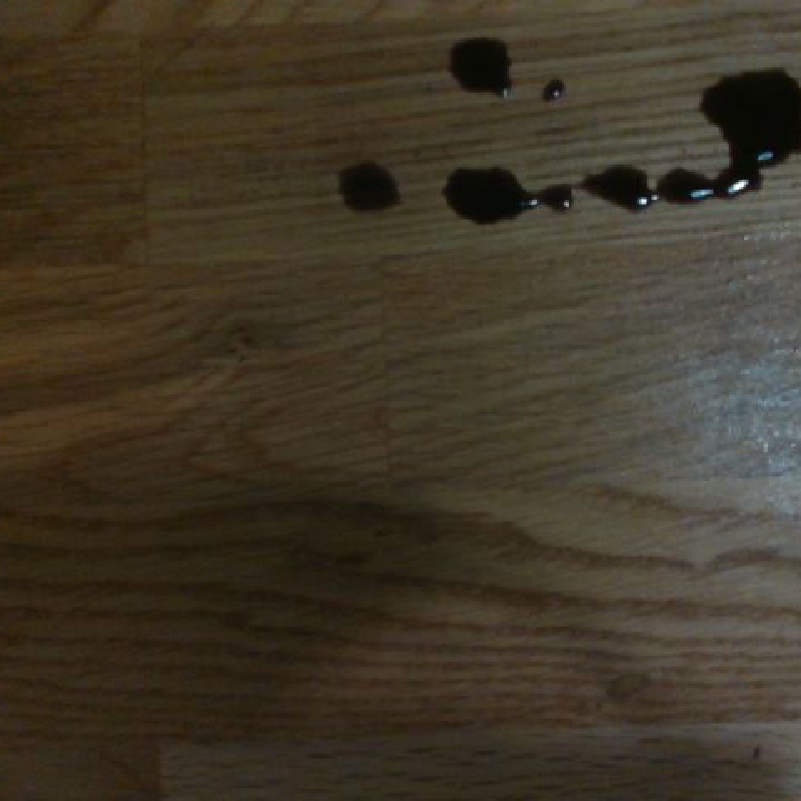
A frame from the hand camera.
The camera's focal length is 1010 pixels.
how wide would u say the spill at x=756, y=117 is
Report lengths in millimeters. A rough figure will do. 19
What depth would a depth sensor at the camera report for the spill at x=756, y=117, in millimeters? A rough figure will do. 208
